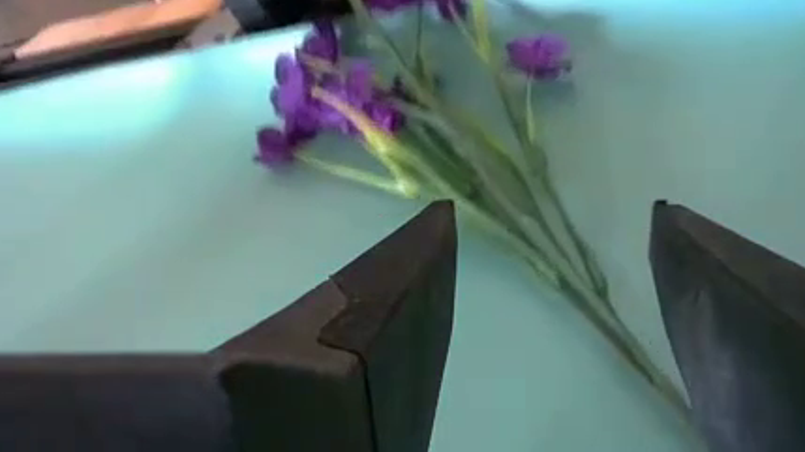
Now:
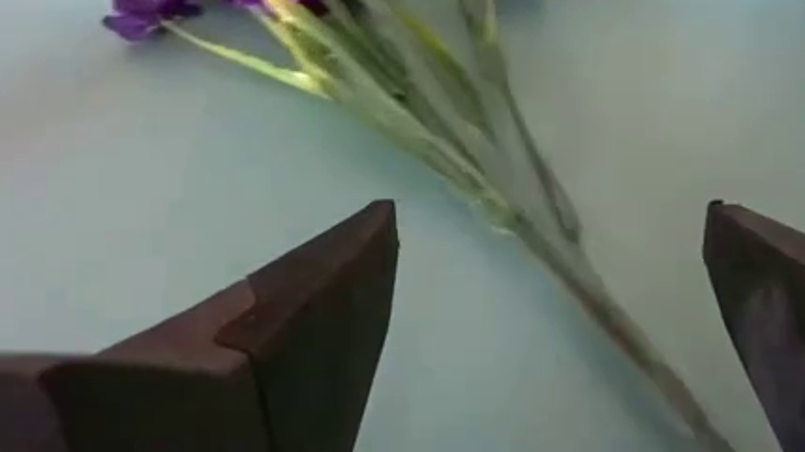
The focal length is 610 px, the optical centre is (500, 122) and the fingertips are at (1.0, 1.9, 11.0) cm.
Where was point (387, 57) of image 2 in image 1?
[459, 165]
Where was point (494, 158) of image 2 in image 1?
[543, 237]
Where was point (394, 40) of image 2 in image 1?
[463, 155]
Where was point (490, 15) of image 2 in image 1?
[532, 115]
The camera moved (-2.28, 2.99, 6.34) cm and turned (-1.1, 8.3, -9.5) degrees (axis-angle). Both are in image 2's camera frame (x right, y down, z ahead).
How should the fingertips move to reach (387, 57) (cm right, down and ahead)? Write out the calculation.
Same point in image 1: (459, 165)
Lens distortion: small
With the camera's turn undone = (459, 165) rotated by (1.1, -8.3, 9.5) degrees = (363, 139)
Shift in y = 139 - 57 = 82 px
Pixels from centre = 139 - 122 = 17 px
Depth = (focal length * move down - pixels from centre * move ahead) / shift = (610 * 2.99 - 17 * 6.34) / 82 = (1823.9 - 107.78) / 82 = 1716.12 / 82 = 20.9 cm
Right of the camera = (x - centre x) * depth / focal length = (387 - 500) * 20.9 / 610 = -3.9 cm
Down from the camera = (y - centre y) * depth / focal length = (57 - 122) * 20.9 / 610 = -2.2 cm
From the fingertips = (right, down, depth) - fingertips = (-3.9, -2.2, 20.9) - (1.0, 1.9, 11.0) = (-4.9, -4.1, 9.9) cm
Would closing now pinch that exact spot? no
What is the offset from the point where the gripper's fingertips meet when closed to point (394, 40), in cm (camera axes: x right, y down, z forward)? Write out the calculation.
Same point in image 1: (463, 155)
Lens distortion: small
With the camera's turn undone = (463, 155) rotated by (1.1, -8.3, 9.5) degrees = (369, 130)
Shift in y = 130 - 40 = 90 px
Pixels from centre = 130 - 122 = 8 px
Depth = (focal length * move down - pixels from centre * move ahead) / shift = (610 * 2.99 - 8 * 6.34) / 90 = (1823.9 - 50.72) / 90 = 1773.18 / 90 = 19.7 cm
Right of the camera = (x - centre x) * depth / focal length = (394 - 500) * 19.7 / 610 = -3.4 cm
Down from the camera = (y - centre y) * depth / focal length = (40 - 122) * 19.7 / 610 = -2.6 cm
From the fingertips = (right, down, depth) - fingertips = (-3.4, -2.6, 19.7) - (1.0, 1.9, 11.0) = (-4.4, -4.5, 8.7) cm
Would closing now pinch that exact spot? no
